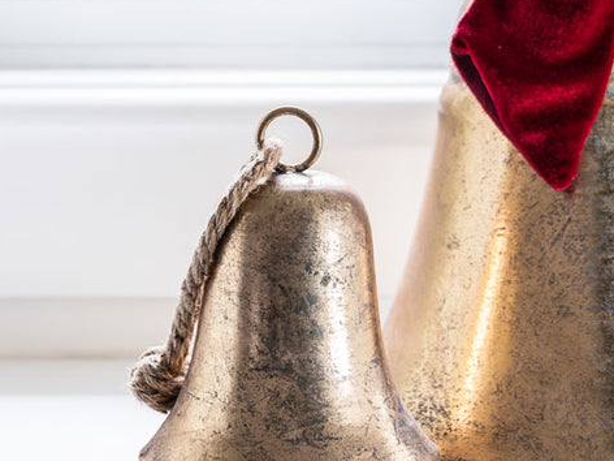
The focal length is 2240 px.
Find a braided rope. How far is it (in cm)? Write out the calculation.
Position in the image: (174, 352)
Opposite edges: (145, 403), (271, 139)
Size in the image = sqrt((271 - 145)**2 + (403 - 139)**2) = 293 px
Physical size ~ 14.1 cm
Depth = focal length * physical size / size in the image = 2240 * 14.1 / 293 = 107.8 cm
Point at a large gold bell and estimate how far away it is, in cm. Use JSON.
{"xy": [588, 313], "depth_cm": 108.7}
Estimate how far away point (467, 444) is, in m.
1.10
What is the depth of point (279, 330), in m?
1.04
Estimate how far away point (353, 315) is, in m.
1.06
